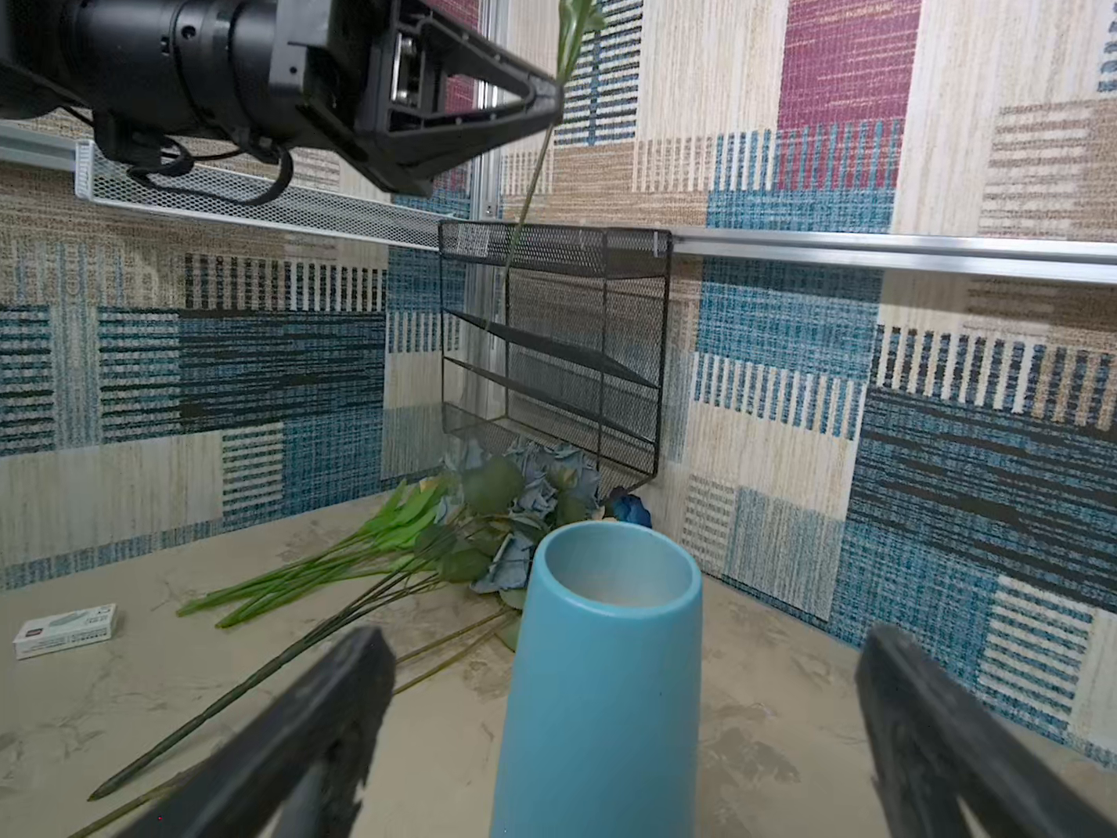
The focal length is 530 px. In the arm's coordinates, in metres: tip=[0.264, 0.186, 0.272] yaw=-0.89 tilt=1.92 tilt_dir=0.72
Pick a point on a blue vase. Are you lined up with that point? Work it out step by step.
Blue vase: pixel (604, 695)
Going straight down, the gripper lands: below the picture
Offset right in the picture ≈ 0.003 m
Offset up in the picture ≈ 0.089 m
Picture right, in the arm's axes = (cos(yaw), sin(yaw)) = (cos(-0.89), sin(-0.89)) = (0.629, -0.777)
Picture up, in the arm's axes = (-sin(yaw), cos(yaw)) = (0.777, 0.629)
Move = offset right · picture right + offset up · picture up = 0.003 · (0.629, -0.777) + 0.089 · (0.777, 0.629) = (0.071, 0.054) m
New position = tip + move = (0.264, 0.186) + (0.071, 0.054) = (0.335, 0.240) m
Length of the move = √(0.071² + 0.054²) = 0.089 m
Lined up (within 0.02 m)? 0.089 ≥ 0.02, so no
